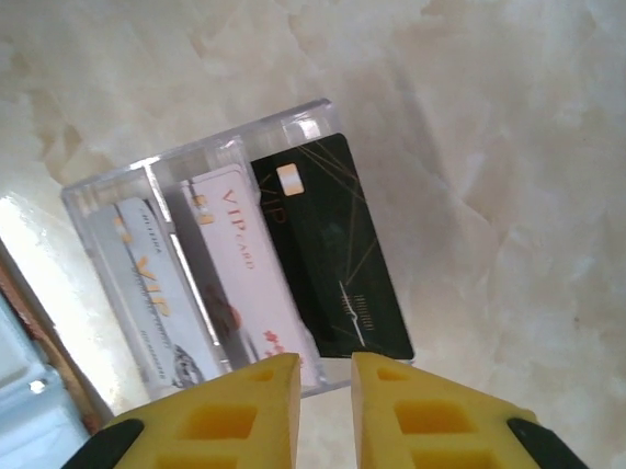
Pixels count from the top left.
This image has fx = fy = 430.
- Estimate the left/right move needed to align the gripper with the pale VIP card at pixel [220, 197]. Answer in cm.
- Left 4cm
- For this image, determine the depth of the dark credit card at pixel [314, 201]. Answer in cm.
- 16cm
- How far ahead of the fingertips, along the gripper's axis, is the pale VIP card at pixel [220, 197], in cm?
- 7cm
